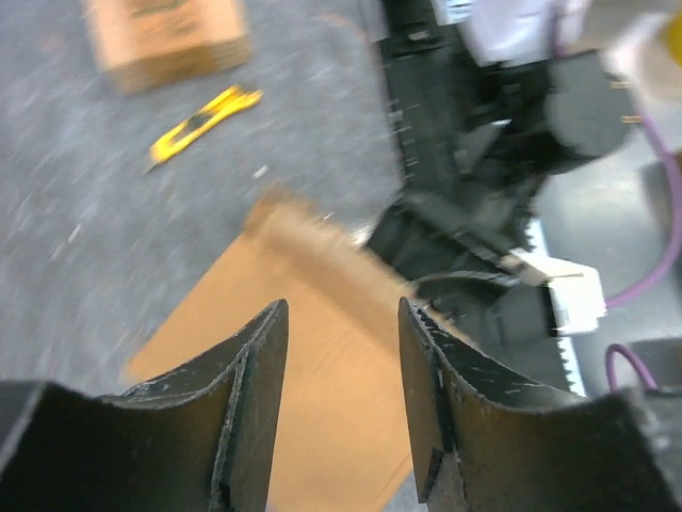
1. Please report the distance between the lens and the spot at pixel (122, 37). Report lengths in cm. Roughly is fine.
The range from the camera to the spot at pixel (122, 37) is 42cm.
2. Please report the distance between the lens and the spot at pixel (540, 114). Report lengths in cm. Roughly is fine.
The range from the camera to the spot at pixel (540, 114) is 26cm.
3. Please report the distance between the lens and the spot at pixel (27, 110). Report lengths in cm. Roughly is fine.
The range from the camera to the spot at pixel (27, 110) is 46cm.
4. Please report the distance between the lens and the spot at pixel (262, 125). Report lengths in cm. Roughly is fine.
The range from the camera to the spot at pixel (262, 125) is 46cm.
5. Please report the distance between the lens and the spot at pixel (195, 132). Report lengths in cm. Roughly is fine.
The range from the camera to the spot at pixel (195, 132) is 45cm.
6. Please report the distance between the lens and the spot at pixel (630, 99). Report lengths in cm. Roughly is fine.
The range from the camera to the spot at pixel (630, 99) is 26cm.
